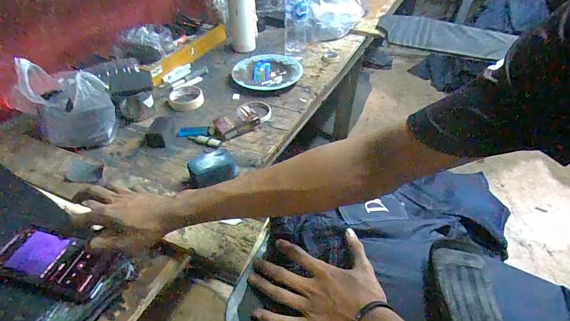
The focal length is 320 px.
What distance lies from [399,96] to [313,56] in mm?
1667

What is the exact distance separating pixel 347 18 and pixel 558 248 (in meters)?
1.515

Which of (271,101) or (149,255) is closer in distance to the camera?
(149,255)

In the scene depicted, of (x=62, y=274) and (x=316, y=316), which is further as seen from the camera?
(x=62, y=274)

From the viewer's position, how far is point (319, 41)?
1.066 meters

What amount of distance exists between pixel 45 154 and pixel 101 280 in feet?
1.119

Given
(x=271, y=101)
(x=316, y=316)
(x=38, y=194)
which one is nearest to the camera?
(x=316, y=316)

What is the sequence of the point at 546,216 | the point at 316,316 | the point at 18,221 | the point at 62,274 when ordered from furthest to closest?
the point at 546,216 → the point at 18,221 → the point at 62,274 → the point at 316,316

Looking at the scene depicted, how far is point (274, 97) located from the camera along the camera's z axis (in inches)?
32.64

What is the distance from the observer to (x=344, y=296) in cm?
37.2

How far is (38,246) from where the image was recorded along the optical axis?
452mm

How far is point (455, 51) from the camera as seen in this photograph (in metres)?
1.031

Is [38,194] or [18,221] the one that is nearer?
[18,221]

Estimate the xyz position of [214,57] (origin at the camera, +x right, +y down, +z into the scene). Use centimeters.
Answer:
(-21.9, -32.1, 98.9)

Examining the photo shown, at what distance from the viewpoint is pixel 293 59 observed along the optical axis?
37.93 inches

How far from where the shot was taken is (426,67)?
2.546 m

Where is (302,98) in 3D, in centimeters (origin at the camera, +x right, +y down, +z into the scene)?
(4.8, -16.5, 84.1)

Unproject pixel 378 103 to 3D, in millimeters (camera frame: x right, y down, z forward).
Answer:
(703, -426, 2385)

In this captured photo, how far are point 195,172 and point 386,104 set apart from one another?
6.884 ft

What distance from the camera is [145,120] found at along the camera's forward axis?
2.411 feet

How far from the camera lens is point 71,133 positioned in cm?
65.6

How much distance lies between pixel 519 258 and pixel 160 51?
5.765 ft
